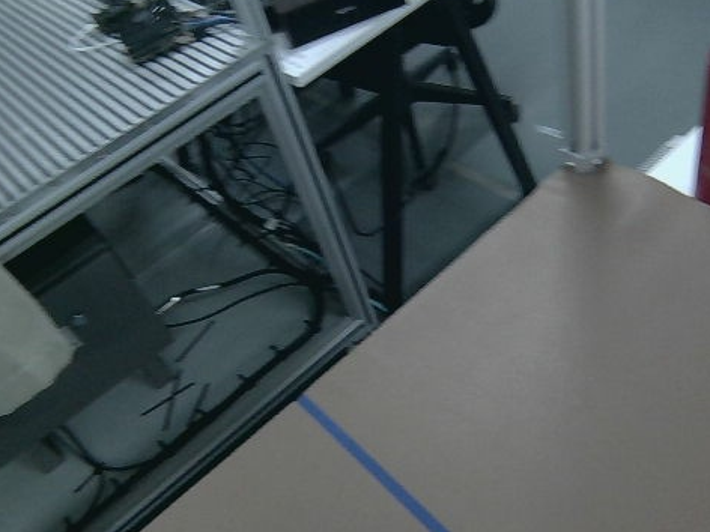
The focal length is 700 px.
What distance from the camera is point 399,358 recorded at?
604mm

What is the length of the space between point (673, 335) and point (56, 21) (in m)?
1.117

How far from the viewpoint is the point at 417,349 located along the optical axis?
0.605 m

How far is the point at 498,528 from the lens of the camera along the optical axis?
486 mm

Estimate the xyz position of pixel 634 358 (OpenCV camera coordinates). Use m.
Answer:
(0.222, 0.074, 0.546)

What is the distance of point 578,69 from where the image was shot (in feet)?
2.101

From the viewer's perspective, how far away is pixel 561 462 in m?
0.505

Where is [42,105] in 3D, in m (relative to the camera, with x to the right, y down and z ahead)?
(-0.452, -0.232, 1.040)

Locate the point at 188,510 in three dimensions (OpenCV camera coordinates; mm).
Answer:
(-134, 197, 560)

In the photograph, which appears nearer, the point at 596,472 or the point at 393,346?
the point at 596,472

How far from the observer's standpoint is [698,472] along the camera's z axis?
0.475 meters

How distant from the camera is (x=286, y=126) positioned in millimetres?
1046

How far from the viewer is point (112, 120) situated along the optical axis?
0.967 meters

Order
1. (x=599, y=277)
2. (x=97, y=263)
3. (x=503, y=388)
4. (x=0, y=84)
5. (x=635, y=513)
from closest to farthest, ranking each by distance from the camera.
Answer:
1. (x=635, y=513)
2. (x=503, y=388)
3. (x=599, y=277)
4. (x=97, y=263)
5. (x=0, y=84)

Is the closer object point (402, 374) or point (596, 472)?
point (596, 472)

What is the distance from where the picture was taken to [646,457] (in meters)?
0.492

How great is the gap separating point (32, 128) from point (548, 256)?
75.2cm

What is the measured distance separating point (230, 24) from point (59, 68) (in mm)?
279

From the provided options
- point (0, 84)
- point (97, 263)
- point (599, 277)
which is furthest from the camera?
point (0, 84)

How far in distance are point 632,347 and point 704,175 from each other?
191 millimetres

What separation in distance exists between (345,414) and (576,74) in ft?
1.227

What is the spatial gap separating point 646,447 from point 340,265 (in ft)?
2.517

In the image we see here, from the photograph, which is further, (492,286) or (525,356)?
(492,286)
